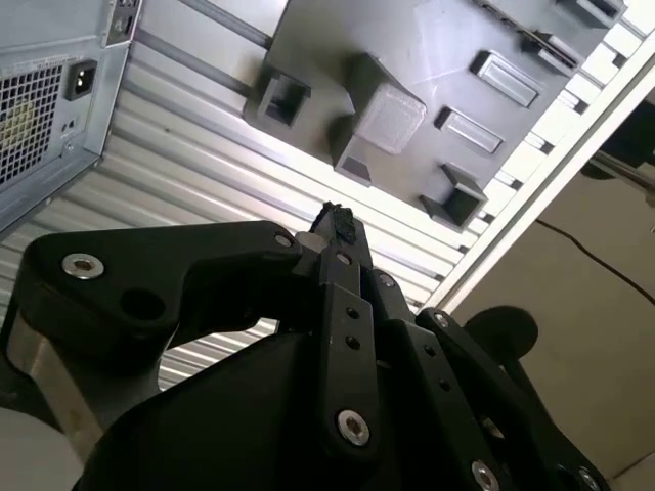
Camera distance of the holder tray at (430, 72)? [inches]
12.1

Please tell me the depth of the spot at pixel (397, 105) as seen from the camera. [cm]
18.8

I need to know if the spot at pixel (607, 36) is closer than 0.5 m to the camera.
Yes

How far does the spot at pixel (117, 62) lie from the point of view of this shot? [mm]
295

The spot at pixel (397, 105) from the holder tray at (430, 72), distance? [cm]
14.5

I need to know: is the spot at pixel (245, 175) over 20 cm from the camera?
Yes

